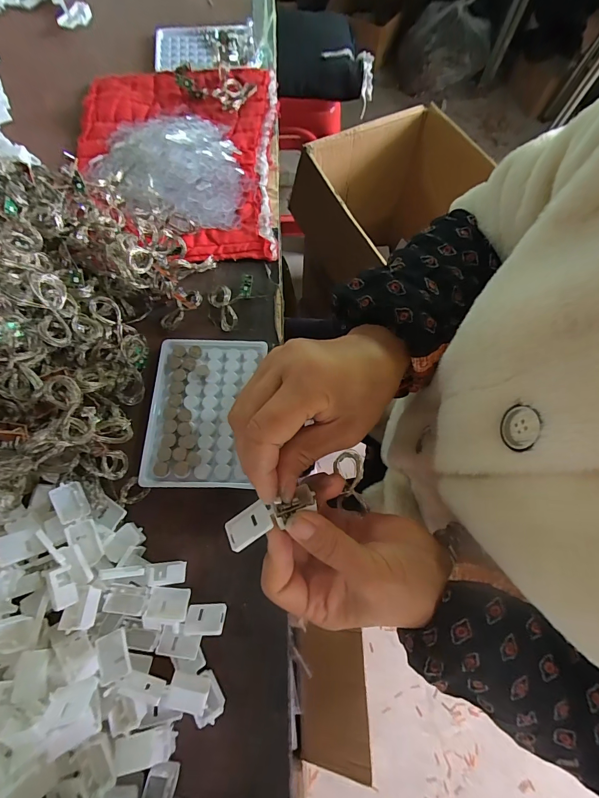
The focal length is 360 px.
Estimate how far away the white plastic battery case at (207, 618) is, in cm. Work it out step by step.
Edge pixels: (185, 620), (225, 620)
True size ≈ 2.8 cm
Size in pixels = 225 - 185 = 40 px
Distance from the camera = focal length × true size / size in pixels = 360 × 2.8 / 40 = 25.2 cm
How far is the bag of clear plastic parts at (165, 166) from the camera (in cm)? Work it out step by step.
Edge pixels: (87, 173), (244, 173)
True size ≈ 17.2 cm
Size in pixels = 244 - 87 = 157 px
Distance from the camera = focal length × true size / size in pixels = 360 × 17.2 / 157 = 39.4 cm
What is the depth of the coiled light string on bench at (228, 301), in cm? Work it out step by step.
Edge pixels: (210, 319), (253, 277)
True size ≈ 5.8 cm
Size in pixels = √((253 - 210)² + (319 - 277)²) = 60 px
Distance from the camera = focal length × true size / size in pixels = 360 × 5.8 / 60 = 34.8 cm
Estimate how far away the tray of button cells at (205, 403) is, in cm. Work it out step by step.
Edge pixels: (204, 340), (204, 488)
True size ≈ 12.5 cm
Size in pixels = 488 - 340 = 148 px
Distance from the camera = focal length × true size / size in pixels = 360 × 12.5 / 148 = 30.4 cm
